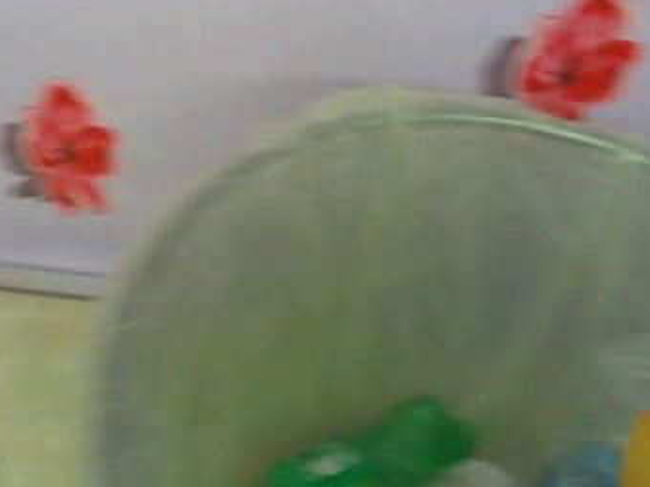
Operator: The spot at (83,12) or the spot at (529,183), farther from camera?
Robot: the spot at (83,12)
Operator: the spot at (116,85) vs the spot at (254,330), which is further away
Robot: the spot at (116,85)
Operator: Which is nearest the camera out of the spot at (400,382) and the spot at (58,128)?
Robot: the spot at (400,382)
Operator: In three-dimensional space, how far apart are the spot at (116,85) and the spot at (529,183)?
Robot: 275mm
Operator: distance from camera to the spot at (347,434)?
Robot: 421mm
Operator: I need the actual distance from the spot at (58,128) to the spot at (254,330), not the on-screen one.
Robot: 261mm
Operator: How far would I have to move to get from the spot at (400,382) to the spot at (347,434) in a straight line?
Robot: 41mm
